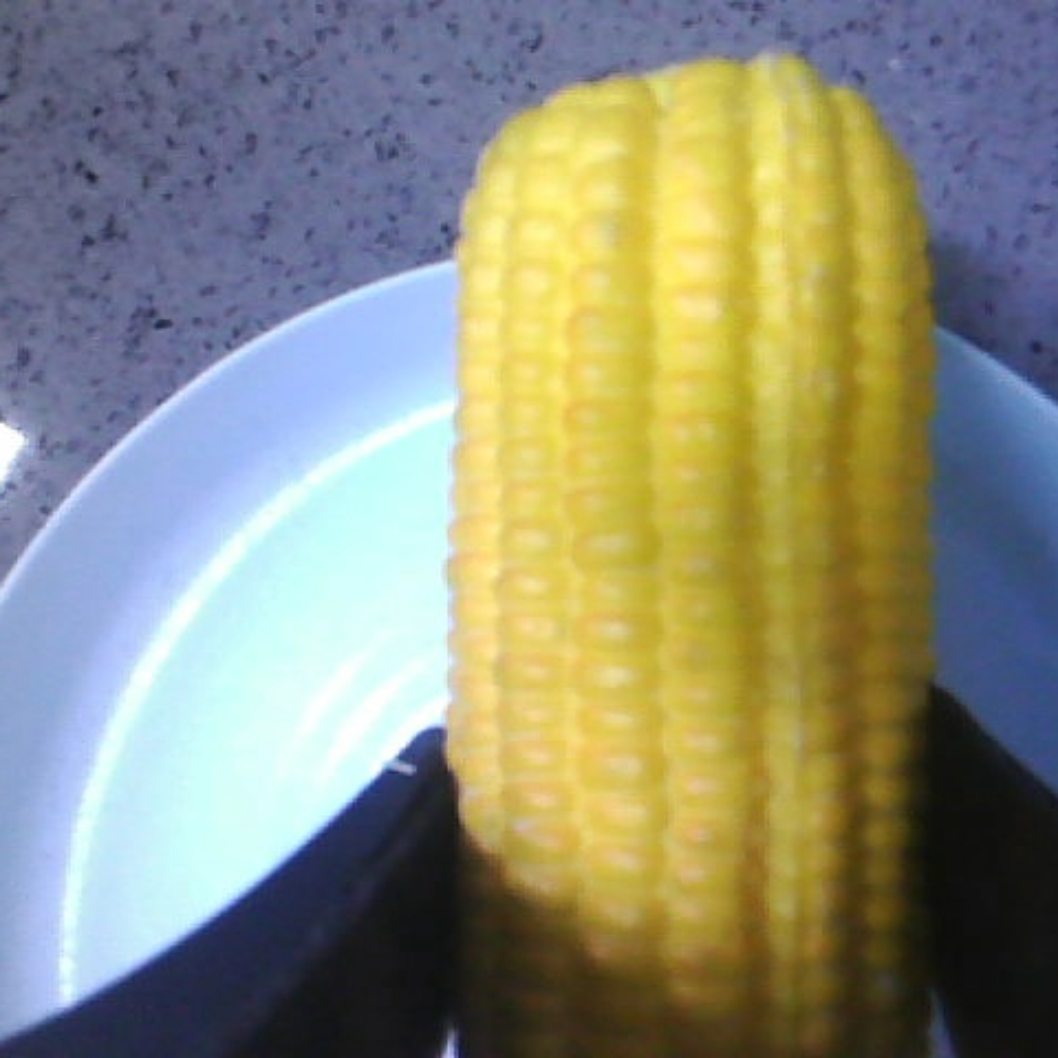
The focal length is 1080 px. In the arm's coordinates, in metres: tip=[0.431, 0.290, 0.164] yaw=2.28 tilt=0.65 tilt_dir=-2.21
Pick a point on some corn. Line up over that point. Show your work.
Corn: pixel (688, 563)
Where the gripper would land: (702, 801)
Gap right in the picture ≈ 0.004 m
Gap up in the picture ≈ 0.020 m
Picture right, in the arm's axes = (cos(yaw), sin(yaw)) = (cos(2.28), sin(2.28)) = (-0.651, 0.759)
Picture up, in the arm's axes = (-sin(yaw), cos(yaw)) = (-0.759, -0.651)
Move = gap right × picture right + gap up × picture up = 0.004 × (-0.651, 0.759) + 0.020 × (-0.759, -0.651) = (-0.018, -0.010) m
New position = tip + move = (0.431, 0.290) + (-0.018, -0.010) = (0.413, 0.280) m
Distance to move = √((-0.018)² + (-0.010)²) = 0.021 m
Already lined up (within 0.02 m)? 0.021 ≥ 0.02, so no
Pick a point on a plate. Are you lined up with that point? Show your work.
Plate: pixel (212, 644)
Where the gripper would land: (702, 801)
Gap right in the picture ≈ -0.079 m
Gap up in the picture ≈ 0.025 m
Picture right, in the arm's axes = (cos(yaw), sin(yaw)) = (cos(2.28), sin(2.28)) = (-0.651, 0.759)
Picture up, in the arm's axes = (-sin(yaw), cos(yaw)) = (-0.759, -0.651)
Move = gap right × picture right + gap up × picture up = -0.079 × (-0.651, 0.759) + 0.025 × (-0.759, -0.651) = (0.032, -0.076) m
New position = tip + move = (0.431, 0.290) + (0.032, -0.076) = (0.463, 0.214) m
Distance to move = √(0.032² + (-0.076)²) = 0.082 m
Lined up (within 0.02 m)? 0.082 ≥ 0.02, so no
